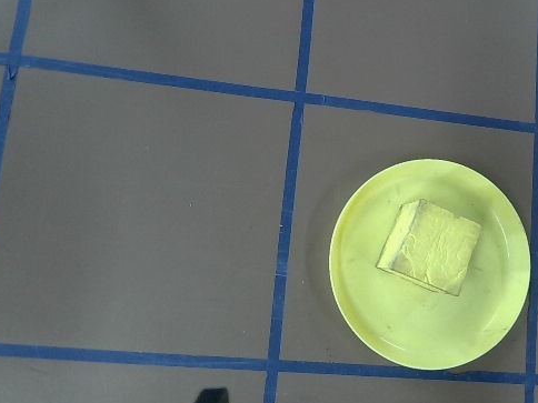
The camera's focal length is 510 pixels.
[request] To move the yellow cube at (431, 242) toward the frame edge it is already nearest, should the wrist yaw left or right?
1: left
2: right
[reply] 1
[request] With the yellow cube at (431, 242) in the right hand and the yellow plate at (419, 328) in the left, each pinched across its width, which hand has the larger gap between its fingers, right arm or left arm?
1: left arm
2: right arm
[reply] 1
